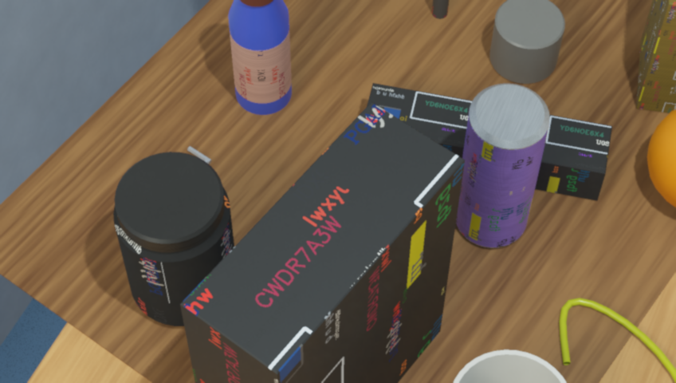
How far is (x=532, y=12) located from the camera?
1.074 metres

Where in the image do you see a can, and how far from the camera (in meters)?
(501, 163), 0.918 meters

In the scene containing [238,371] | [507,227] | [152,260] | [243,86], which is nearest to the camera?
[238,371]

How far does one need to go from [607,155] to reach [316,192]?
0.310 metres

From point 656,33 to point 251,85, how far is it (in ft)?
0.987

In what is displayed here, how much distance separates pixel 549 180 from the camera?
1.027 m

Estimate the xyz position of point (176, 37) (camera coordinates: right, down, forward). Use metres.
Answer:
(-0.129, -0.123, 1.117)

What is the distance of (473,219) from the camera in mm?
986

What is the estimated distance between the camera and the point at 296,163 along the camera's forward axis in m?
1.052

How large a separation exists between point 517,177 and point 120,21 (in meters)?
0.852

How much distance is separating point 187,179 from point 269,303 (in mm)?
185

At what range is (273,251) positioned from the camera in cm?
76.2

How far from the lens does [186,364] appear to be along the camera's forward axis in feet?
3.157

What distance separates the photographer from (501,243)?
39.55 inches

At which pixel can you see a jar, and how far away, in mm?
[170, 230], 886 mm

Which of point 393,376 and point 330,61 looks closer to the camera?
point 393,376

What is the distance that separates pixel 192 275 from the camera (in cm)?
91.6

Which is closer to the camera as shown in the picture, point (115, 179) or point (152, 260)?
point (152, 260)

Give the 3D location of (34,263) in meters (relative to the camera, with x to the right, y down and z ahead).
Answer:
(-0.218, 0.052, 1.005)
